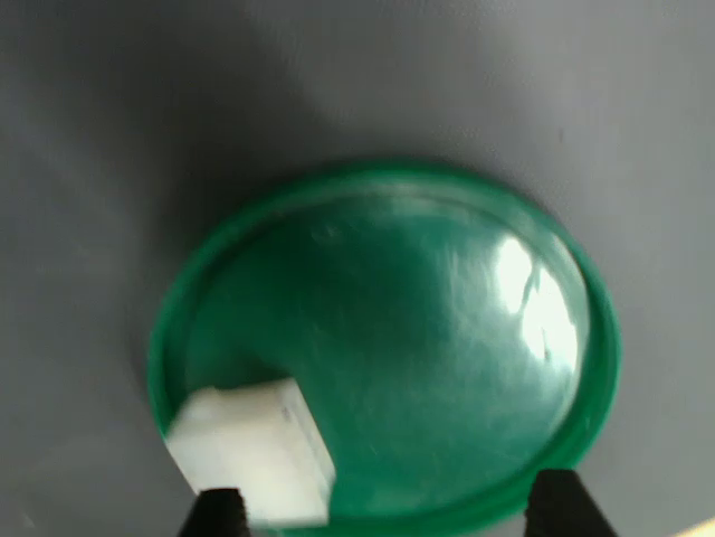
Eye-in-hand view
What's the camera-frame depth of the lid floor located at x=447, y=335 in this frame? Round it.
0.13 m
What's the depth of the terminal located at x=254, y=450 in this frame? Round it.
0.13 m
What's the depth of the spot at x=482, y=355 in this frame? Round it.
0.13 m
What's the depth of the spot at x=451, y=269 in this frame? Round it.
0.12 m
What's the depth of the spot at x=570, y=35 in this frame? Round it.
0.11 m
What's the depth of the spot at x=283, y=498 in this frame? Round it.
0.14 m
